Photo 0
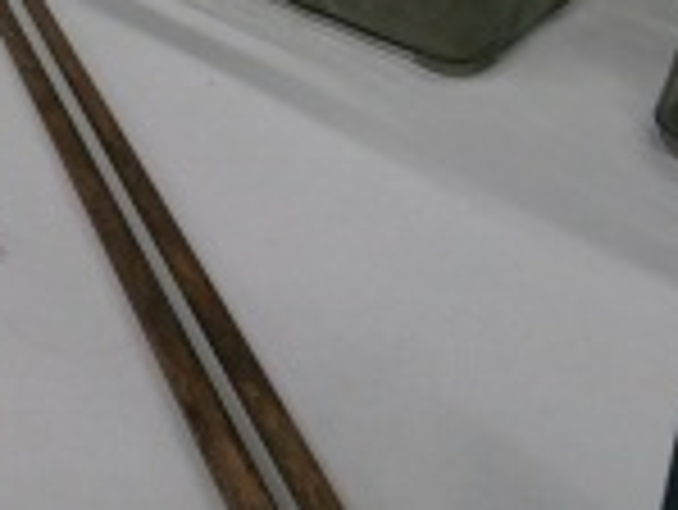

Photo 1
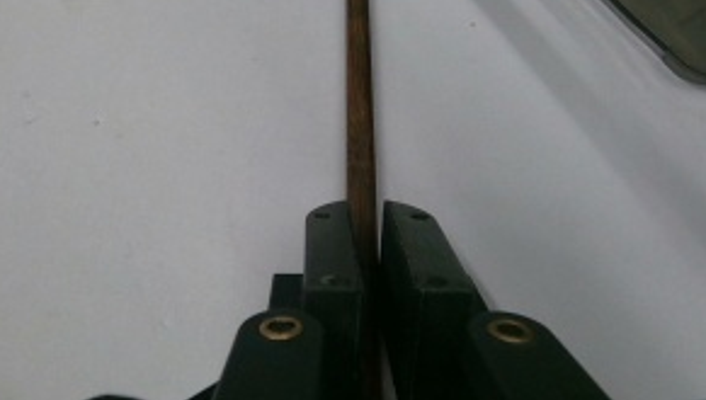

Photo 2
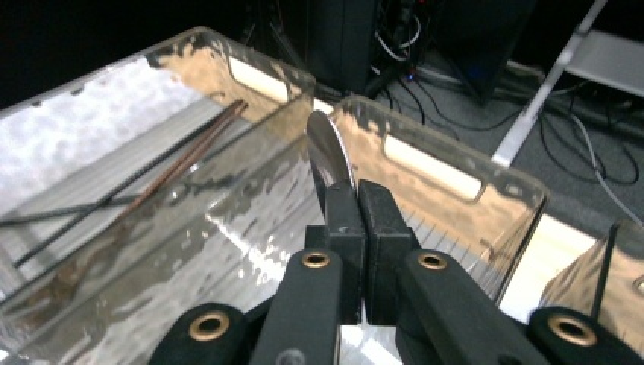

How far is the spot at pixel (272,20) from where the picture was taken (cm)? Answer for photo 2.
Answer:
129.0 centimeters
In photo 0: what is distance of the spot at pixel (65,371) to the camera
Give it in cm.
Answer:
17.3 centimeters
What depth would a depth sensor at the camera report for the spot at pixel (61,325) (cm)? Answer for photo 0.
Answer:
18.1 centimeters
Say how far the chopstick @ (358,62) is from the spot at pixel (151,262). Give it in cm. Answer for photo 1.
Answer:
7.0 centimeters
